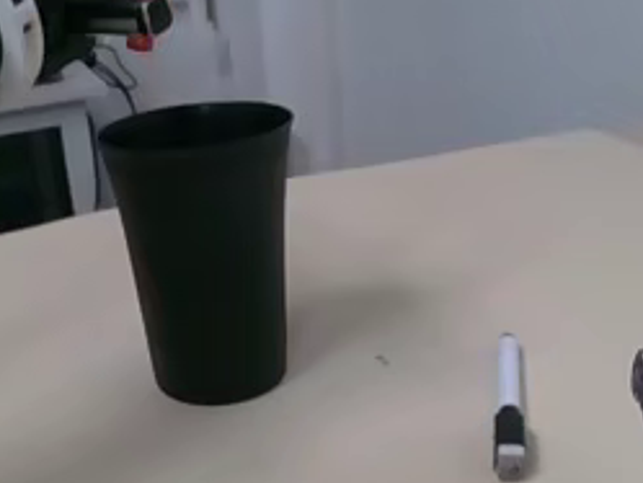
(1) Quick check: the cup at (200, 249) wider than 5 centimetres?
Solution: Yes.
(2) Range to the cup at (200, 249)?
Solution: Depth: 0.387 metres.
